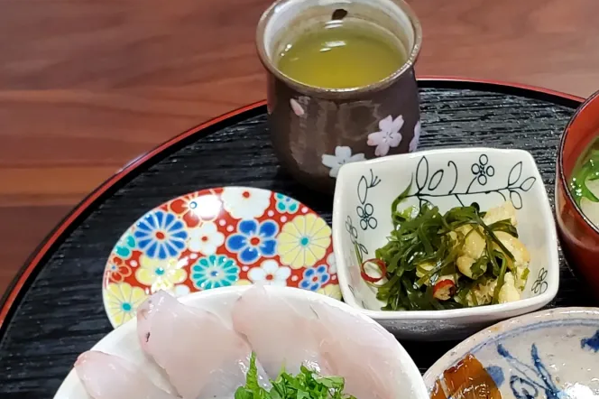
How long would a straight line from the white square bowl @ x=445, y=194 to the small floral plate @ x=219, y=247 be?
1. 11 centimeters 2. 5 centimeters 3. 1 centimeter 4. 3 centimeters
1
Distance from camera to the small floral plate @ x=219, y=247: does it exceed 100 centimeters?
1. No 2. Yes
1
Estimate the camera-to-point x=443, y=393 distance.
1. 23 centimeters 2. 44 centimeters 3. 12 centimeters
2
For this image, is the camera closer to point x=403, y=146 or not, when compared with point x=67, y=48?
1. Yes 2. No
1
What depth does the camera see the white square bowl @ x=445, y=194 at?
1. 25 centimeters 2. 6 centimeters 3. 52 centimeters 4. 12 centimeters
3
